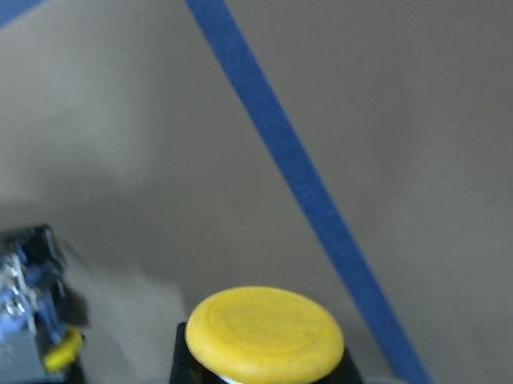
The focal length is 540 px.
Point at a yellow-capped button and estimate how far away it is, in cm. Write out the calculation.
Pixel: (260, 337)
Opposite edges: (190, 318), (342, 356)
Apparent span = sqrt((342 - 190)^2 + (356 - 318)^2) = 157 px
Real span: about 3.9 cm
Depth = focal length * real span / apparent span = 540 * 3.9 / 157 = 13.4 cm
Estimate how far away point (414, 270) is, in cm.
17.8
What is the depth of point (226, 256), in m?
0.177
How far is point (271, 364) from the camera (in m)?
0.122
